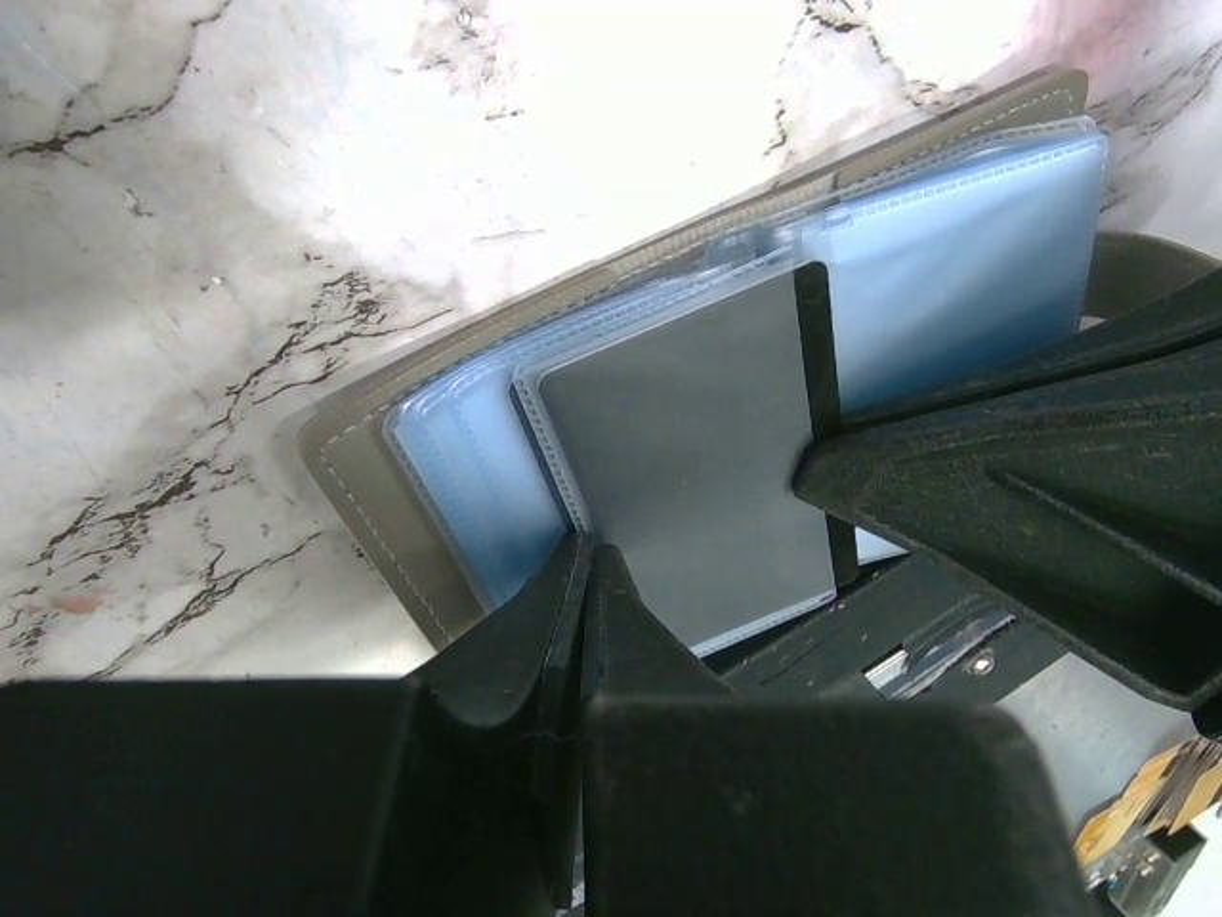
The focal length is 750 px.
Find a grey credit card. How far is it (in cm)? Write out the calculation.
Position in the image: (680, 421)
Edges: (591, 525), (811, 437)
Size in the image = √((811 − 591)² + (525 − 437)²) = 237 px
Real size ≈ 4.8 cm
Depth = focal length × real size ÷ size in the image = 750 × 4.8 ÷ 237 = 15.2 cm
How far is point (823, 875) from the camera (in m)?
0.028
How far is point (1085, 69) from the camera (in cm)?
14.9
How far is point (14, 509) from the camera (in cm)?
10.7
